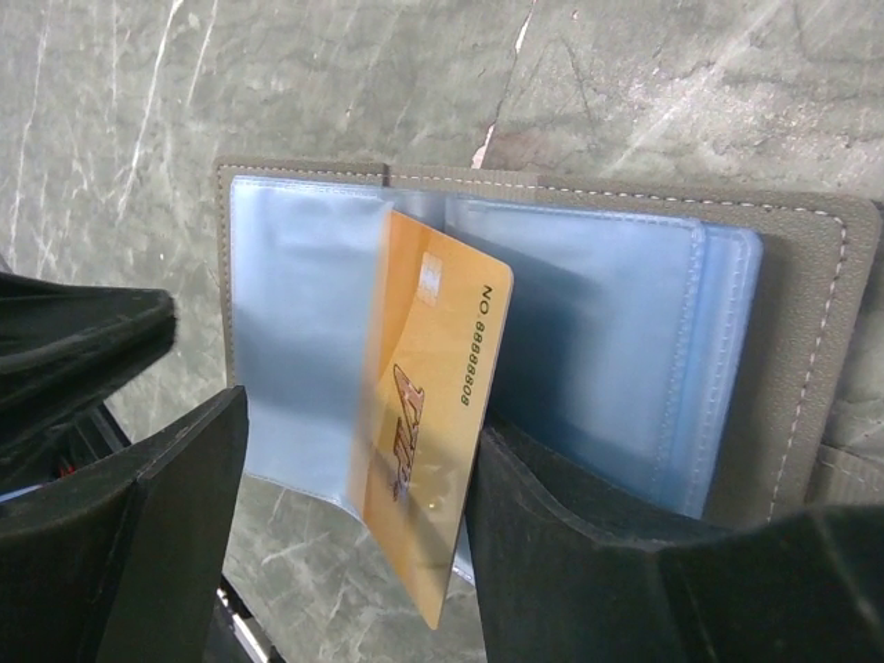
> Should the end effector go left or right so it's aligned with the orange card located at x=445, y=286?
right
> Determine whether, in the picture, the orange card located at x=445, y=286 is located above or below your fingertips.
above
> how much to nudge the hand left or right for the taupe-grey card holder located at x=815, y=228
right: 0.079m
